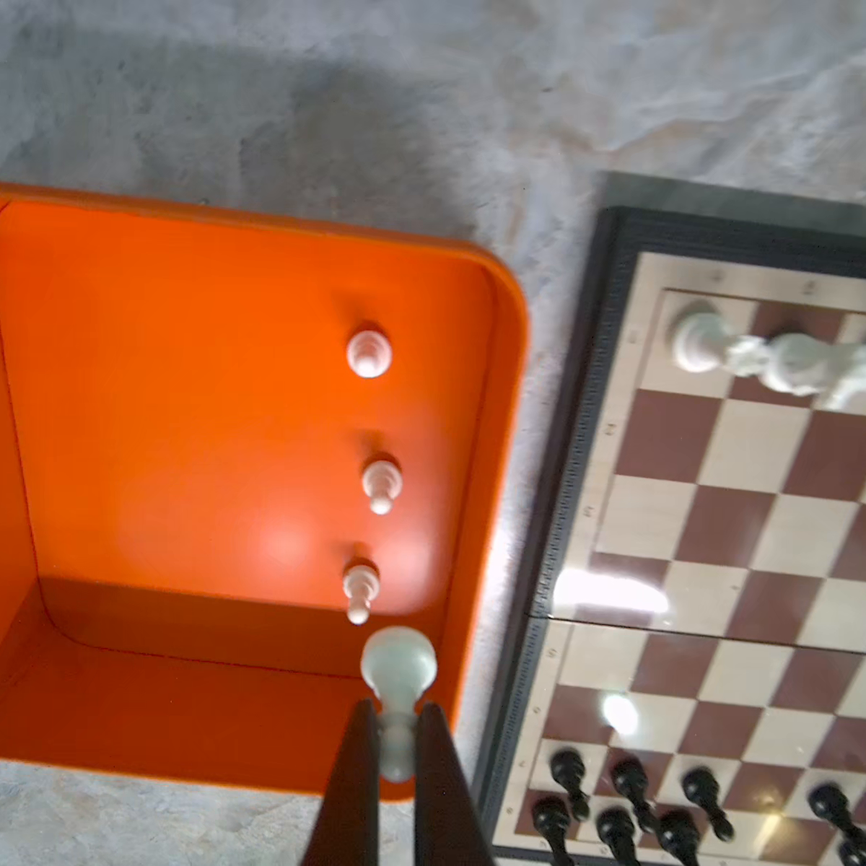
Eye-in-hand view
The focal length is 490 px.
Once the photo is flipped left to right, which side of the frame holds the bare brown square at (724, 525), right or left?
=> left
Suppose a depth-based mist overlay is applied to the picture. Which of the white pawn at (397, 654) or the bare brown square would be hidden less by the mist?
=> the white pawn
After swapping the bare brown square with the white pawn, is the white pawn on the right or left side of the bare brown square, as seen by the camera?
=> right
If the bare brown square and the white pawn were slid sideways until both sat on one line of sight from the camera, which would block the view of the other, the white pawn or the bare brown square?
=> the white pawn
